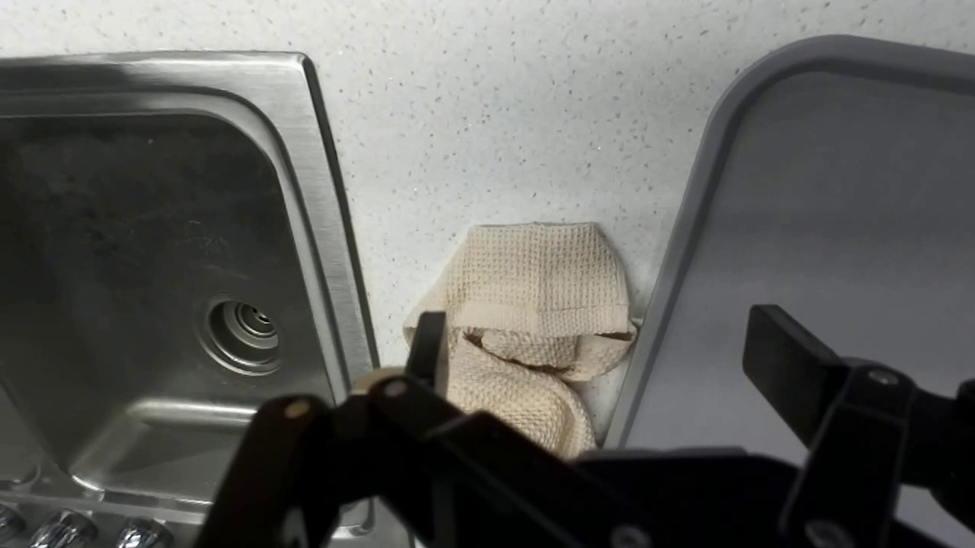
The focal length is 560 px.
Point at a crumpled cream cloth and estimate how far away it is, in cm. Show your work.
Pixel: (533, 282)
Opposite edges: (440, 274), (622, 361)
Size in the image = sqrt((622 - 440)^2 + (361 - 274)^2) = 202 px
Real size ≈ 14.1 cm
Distance from the camera = focal length * real size / size in the image = 560 * 14.1 / 202 = 39.1 cm
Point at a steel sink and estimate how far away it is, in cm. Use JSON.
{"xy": [327, 191], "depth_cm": 38.4}
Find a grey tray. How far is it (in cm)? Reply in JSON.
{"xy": [860, 191], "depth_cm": 32.9}
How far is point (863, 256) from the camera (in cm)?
34.7
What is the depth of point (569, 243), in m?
0.358
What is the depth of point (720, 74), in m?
0.313
